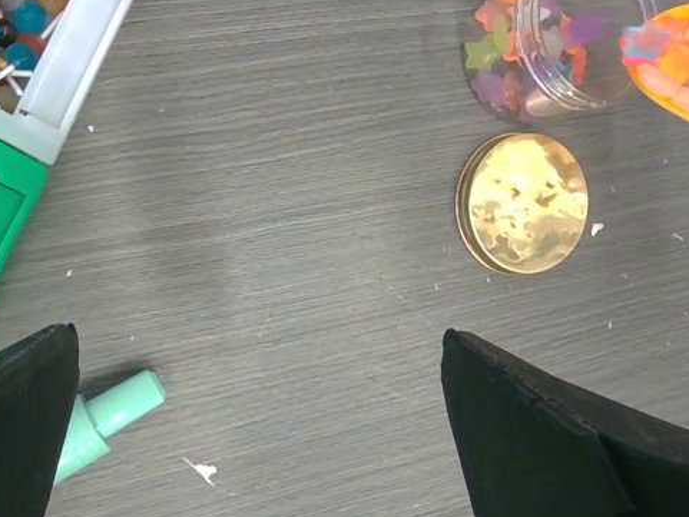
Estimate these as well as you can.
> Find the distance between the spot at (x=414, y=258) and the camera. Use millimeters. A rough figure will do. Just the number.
365
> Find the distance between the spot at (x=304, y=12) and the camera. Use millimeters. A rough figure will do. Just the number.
333
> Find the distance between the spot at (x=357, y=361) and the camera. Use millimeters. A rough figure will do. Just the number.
355
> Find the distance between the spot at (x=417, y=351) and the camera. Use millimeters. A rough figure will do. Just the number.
368
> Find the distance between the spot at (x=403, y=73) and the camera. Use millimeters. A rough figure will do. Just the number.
356
